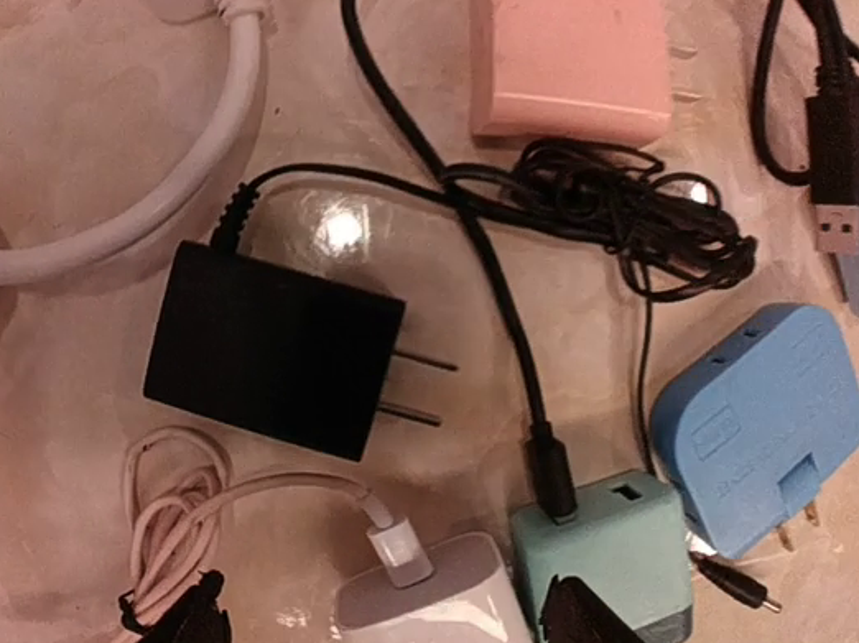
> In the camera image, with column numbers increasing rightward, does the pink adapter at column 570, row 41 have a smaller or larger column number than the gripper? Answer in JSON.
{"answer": "larger"}
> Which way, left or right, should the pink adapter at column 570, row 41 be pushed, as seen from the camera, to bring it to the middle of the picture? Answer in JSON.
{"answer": "left"}
